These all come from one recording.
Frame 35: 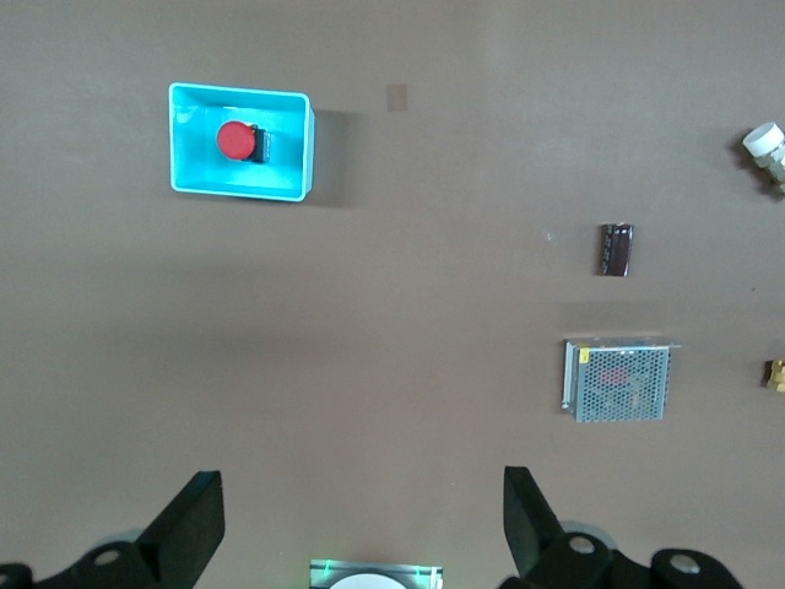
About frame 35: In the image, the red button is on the left.
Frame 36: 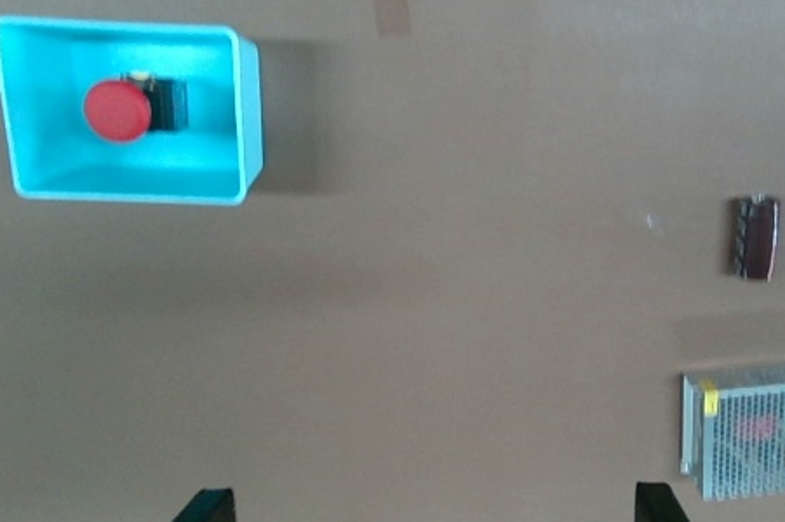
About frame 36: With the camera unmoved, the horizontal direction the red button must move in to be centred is right.
